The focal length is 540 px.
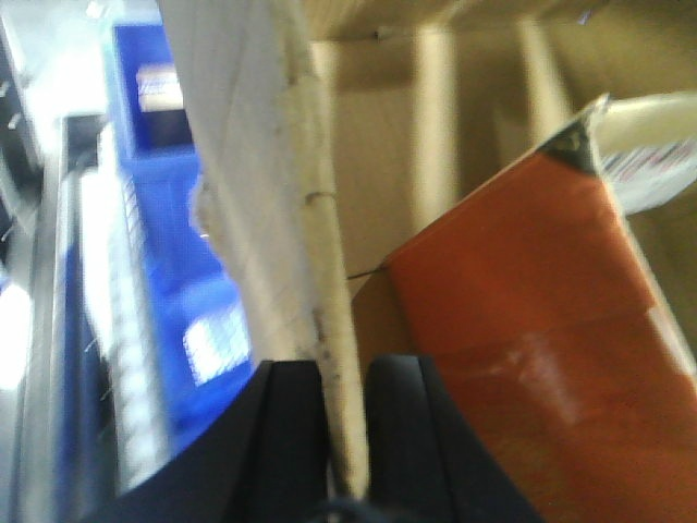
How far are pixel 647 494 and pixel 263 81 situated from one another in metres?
0.180

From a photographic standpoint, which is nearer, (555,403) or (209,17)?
(209,17)

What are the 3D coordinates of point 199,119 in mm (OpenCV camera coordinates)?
(-44, -38, 172)

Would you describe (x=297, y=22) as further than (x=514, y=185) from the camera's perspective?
No

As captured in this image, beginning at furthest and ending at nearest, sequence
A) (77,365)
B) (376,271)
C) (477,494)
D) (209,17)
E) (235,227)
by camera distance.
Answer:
(77,365) → (376,271) → (235,227) → (209,17) → (477,494)

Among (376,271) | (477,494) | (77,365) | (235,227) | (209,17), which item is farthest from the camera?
(77,365)

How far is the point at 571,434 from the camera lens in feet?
0.638

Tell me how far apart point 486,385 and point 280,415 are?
16.1 cm

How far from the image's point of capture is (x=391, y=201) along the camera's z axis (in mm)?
312

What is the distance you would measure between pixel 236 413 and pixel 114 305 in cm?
49.9

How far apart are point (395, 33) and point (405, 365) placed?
30.4cm

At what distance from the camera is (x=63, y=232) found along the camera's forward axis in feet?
1.865

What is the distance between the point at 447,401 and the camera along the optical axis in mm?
88

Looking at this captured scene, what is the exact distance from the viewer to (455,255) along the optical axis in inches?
8.96

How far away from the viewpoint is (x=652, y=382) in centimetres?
16.3

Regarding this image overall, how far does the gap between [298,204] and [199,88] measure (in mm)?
88

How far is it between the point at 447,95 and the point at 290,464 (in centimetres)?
31.0

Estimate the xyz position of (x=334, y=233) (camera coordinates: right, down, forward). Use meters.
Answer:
(0.000, -0.001, 0.086)

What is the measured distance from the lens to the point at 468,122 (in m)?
0.347

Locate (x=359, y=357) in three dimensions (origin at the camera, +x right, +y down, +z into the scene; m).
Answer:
(0.012, 0.063, 0.279)

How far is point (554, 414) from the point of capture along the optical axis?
19.9cm

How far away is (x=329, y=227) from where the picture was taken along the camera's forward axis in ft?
0.281
